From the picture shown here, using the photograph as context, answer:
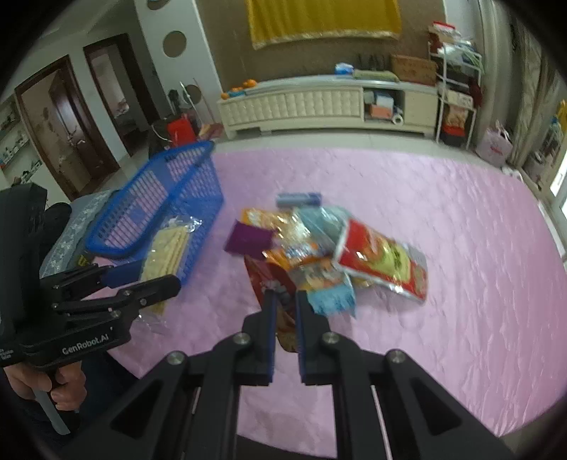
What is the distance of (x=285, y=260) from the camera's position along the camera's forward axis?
258 mm

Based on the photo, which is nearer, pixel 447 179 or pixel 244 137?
pixel 447 179

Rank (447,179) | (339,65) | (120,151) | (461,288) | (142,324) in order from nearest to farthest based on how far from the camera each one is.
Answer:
1. (461,288)
2. (142,324)
3. (447,179)
4. (339,65)
5. (120,151)

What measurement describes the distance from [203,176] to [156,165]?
0.15 metres

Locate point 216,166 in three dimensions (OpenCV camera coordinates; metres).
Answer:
(-0.181, -0.194, 0.528)

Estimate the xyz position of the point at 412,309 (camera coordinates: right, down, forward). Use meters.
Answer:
(0.157, 0.085, 0.226)

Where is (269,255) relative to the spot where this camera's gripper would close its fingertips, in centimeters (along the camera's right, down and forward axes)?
(-2.0, -1.8, 13.5)

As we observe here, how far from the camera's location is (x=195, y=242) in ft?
1.11

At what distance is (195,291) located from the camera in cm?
30.1

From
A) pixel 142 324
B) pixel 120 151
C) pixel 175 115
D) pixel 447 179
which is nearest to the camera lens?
pixel 142 324

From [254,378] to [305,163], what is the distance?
452mm

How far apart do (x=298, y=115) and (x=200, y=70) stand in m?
1.08

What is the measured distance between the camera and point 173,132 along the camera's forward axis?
1.58 meters

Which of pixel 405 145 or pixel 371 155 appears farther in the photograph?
pixel 405 145

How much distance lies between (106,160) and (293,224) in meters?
3.08

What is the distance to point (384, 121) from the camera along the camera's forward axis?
1.28 m

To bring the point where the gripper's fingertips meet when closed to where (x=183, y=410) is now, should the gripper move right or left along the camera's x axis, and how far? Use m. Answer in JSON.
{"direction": "left", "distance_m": 0.033}

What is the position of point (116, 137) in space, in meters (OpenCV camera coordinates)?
(-2.221, -1.354, 1.968)

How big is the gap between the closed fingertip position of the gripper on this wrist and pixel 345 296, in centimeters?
11.7

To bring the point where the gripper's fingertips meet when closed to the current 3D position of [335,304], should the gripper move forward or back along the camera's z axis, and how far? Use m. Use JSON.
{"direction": "forward", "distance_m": 0.094}

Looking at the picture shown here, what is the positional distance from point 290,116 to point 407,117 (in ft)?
2.85

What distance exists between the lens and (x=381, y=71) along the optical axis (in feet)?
3.48

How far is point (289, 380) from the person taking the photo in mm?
207

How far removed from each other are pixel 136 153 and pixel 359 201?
10.218 feet

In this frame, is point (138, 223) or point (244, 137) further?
point (244, 137)

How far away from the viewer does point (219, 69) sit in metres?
1.45

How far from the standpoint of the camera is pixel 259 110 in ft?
4.68
